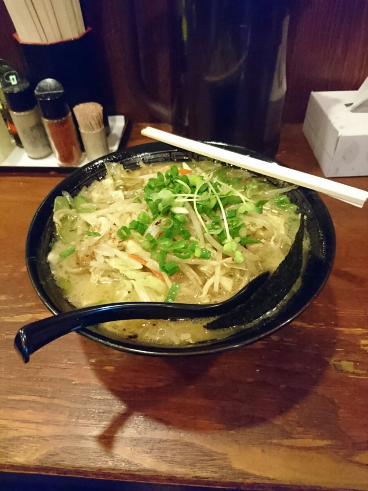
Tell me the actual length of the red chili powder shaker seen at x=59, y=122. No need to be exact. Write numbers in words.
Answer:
Ninety-six millimetres
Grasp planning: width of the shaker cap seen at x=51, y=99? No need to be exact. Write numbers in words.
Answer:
Twenty-nine millimetres
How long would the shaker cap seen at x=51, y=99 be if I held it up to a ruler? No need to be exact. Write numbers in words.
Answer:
Forty-three millimetres
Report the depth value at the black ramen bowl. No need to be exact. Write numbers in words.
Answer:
Three hundred seventy-three millimetres
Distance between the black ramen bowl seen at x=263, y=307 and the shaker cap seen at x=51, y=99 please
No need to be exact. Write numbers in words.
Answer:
Three hundred four millimetres
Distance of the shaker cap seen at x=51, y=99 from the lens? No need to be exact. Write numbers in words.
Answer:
Five hundred fifteen millimetres
